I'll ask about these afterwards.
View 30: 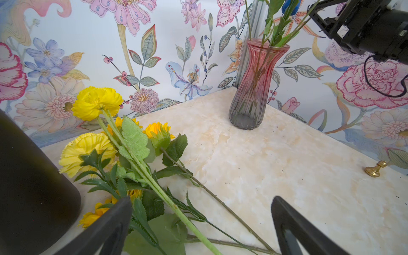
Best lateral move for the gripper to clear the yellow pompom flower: right.
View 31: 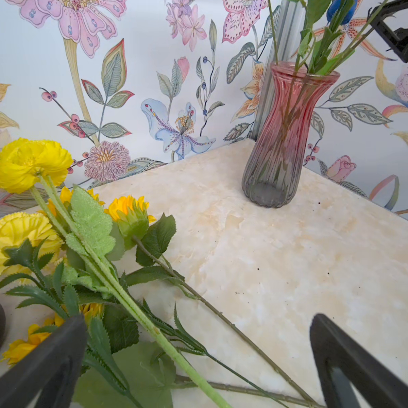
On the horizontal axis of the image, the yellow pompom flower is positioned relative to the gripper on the left.
